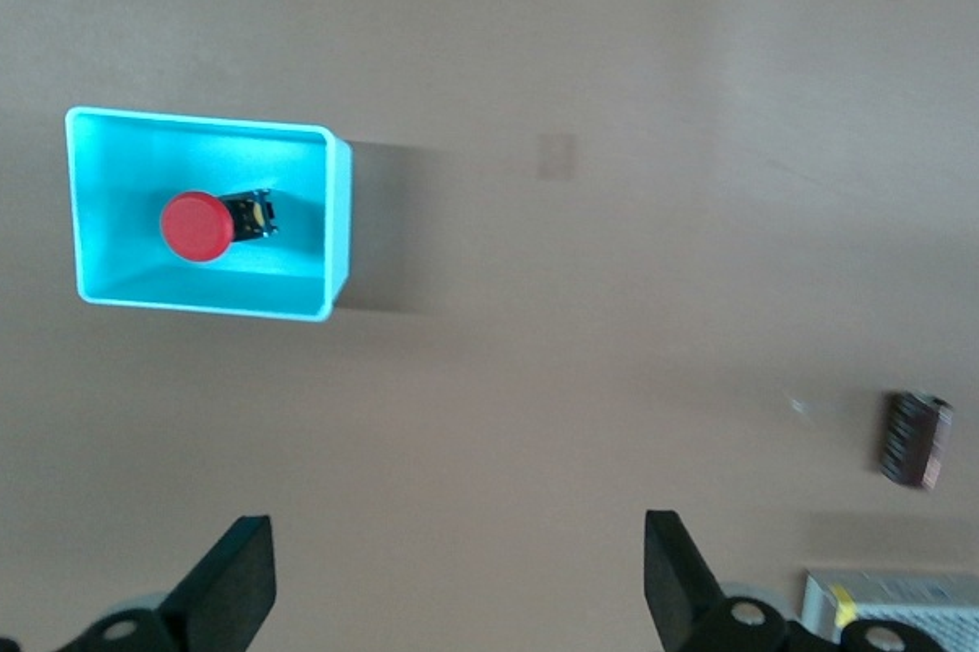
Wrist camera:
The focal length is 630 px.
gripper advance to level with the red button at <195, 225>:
18.1 cm
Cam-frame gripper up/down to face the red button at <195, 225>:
Up
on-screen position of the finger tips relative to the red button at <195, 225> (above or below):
Below
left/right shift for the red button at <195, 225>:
15.5 cm to the left
